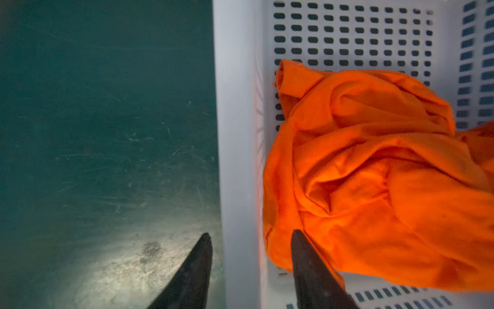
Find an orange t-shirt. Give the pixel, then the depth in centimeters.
(361, 174), 13.0 cm
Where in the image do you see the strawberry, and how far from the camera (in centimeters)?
I can't answer that: there isn't a strawberry in the photo.
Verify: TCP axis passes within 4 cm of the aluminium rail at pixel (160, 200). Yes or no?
This image doesn't seem to have an aluminium rail in it.
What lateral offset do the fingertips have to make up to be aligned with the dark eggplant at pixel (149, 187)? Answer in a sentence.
The camera can't see the dark eggplant from here.
